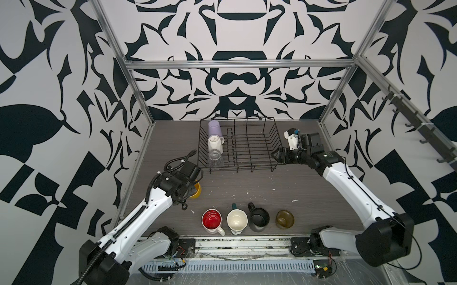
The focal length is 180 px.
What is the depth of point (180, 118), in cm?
126.7
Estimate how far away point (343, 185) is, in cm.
50.3
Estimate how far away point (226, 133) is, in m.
1.088
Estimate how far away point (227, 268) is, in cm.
71.3
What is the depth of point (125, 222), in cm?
44.1
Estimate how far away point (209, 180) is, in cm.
95.9
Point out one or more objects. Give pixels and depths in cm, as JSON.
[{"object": "black wire dish rack", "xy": [249, 144], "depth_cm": 108.0}, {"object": "white ceramic mug", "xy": [214, 141], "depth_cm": 95.1}, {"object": "lavender plastic cup", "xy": [214, 126], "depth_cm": 99.6}, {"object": "olive green glass cup", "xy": [285, 218], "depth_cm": 82.2}, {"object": "black mug", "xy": [260, 217], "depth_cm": 83.0}, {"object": "cream mug green handle", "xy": [237, 220], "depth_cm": 81.0}]
